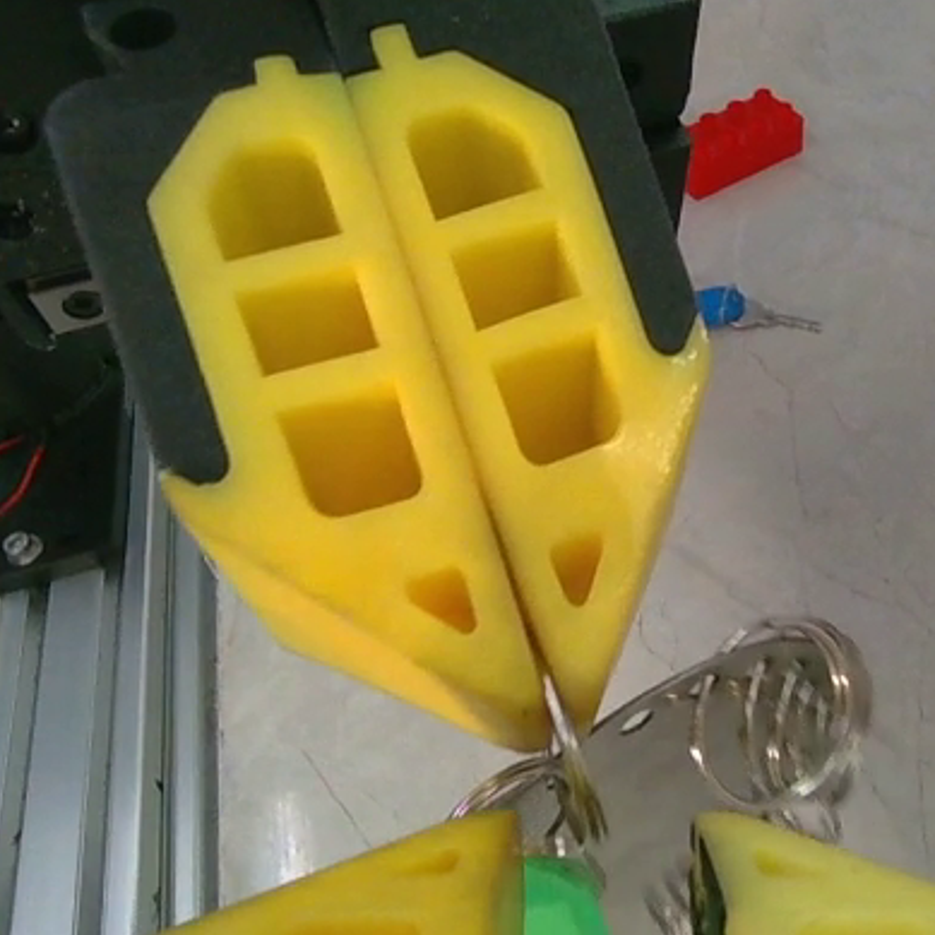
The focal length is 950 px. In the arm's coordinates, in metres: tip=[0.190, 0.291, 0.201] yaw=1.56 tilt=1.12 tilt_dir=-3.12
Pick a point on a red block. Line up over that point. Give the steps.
Red block: at (751, 135)
Spot straight below the gripper: below the picture
Gap right in the picture ≈ 0.063 m
Gap up in the picture ≈ 0.389 m
Picture right, in the arm's axes = (cos(yaw), sin(yaw)) = (cos(1.56), sin(1.56)) = (0.011, 1.000)
Picture up, in the arm's axes = (-sin(yaw), cos(yaw)) = (-1.000, 0.011)
Move = gap right · picture right + gap up · picture up = 0.063 · (0.011, 1.000) + 0.389 · (-1.000, 0.011) = (-0.388, 0.067) m
Target = tip + move = (0.190, 0.291) + (-0.388, 0.067) = (-0.198, 0.358) m
Distance to move = √((-0.388)² + 0.067²) = 0.394 m
Lined up to begin with (within 0.02 m)? 0.394 ≥ 0.02, so no
